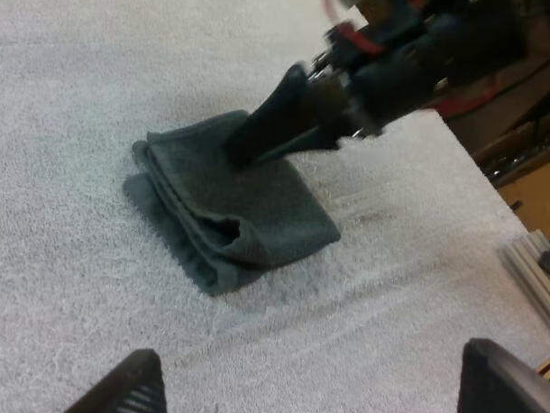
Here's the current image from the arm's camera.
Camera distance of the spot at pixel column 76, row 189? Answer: The spot at pixel column 76, row 189 lies at roughly 39 cm from the camera.
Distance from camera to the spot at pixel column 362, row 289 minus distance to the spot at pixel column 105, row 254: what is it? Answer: The depth gap between the spot at pixel column 105, row 254 and the farther spot at pixel column 362, row 289 is 8 cm.
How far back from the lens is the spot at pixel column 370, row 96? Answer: Seen from the camera, the spot at pixel column 370, row 96 lies at a depth of 31 cm.
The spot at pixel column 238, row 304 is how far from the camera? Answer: From the look of it, the spot at pixel column 238, row 304 is 39 cm from the camera.
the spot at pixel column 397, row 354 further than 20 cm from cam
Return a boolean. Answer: True
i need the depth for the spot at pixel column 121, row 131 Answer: Looking through the camera, the spot at pixel column 121, row 131 is about 43 cm away.
